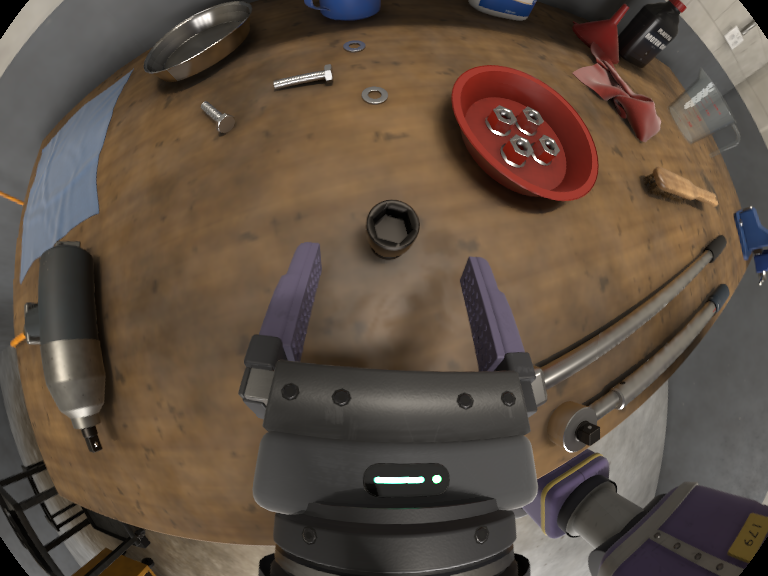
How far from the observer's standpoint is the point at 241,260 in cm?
18.5

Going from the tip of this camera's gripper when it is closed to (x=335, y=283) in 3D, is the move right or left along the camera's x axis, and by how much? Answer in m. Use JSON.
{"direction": "left", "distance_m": 0.038}

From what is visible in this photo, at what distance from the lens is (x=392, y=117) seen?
206mm

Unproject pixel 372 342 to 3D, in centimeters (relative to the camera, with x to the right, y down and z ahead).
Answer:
(-0.8, 3.7, 18.4)

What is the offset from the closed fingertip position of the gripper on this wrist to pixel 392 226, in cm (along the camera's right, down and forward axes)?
(0.1, -2.7, 4.3)

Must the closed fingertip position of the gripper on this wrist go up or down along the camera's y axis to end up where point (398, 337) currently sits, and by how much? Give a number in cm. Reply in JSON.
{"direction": "down", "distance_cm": 4.6}

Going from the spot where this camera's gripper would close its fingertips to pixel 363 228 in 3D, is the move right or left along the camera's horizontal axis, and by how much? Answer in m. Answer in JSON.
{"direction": "left", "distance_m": 0.019}

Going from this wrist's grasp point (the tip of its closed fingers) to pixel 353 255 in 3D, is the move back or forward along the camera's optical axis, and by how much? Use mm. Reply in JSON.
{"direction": "forward", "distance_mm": 60}

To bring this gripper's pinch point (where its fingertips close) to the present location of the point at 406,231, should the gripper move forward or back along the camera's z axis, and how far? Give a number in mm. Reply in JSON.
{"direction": "forward", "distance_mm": 43}

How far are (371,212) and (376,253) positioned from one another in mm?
36

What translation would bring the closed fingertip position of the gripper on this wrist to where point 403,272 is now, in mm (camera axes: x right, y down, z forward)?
(9, 2, 61)

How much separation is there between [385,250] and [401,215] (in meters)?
0.03

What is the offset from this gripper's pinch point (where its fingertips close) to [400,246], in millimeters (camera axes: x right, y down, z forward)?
(5, -11, 24)

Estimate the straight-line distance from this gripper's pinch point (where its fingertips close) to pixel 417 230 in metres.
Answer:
0.04

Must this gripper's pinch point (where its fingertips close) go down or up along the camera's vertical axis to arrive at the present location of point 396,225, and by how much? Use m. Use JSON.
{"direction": "up", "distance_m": 0.028}

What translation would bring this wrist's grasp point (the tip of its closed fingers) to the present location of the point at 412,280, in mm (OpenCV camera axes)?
(15, 7, 61)

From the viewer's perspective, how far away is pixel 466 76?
182 mm

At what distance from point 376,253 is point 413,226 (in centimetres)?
3.8

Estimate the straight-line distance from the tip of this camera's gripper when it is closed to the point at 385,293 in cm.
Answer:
6.1

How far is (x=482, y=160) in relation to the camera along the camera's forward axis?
7.44 inches
